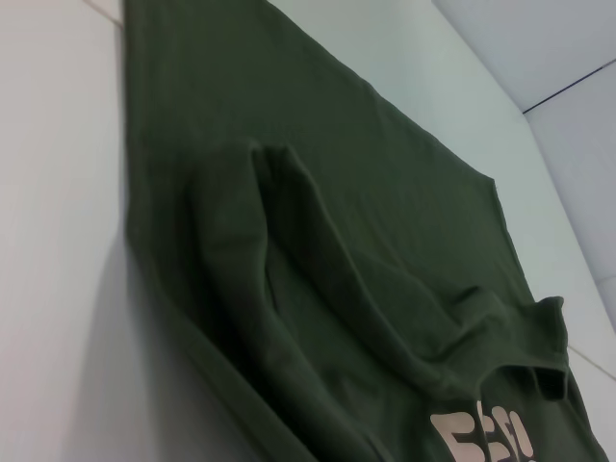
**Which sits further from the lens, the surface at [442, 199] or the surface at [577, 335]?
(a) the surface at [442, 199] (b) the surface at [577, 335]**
b

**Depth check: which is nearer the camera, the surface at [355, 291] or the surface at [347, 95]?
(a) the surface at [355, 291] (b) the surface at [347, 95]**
a

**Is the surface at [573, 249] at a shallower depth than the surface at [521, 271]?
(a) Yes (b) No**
b

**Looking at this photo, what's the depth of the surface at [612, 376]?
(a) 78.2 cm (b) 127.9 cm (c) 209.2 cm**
a

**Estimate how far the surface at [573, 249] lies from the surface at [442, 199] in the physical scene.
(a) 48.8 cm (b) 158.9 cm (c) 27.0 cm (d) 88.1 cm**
a

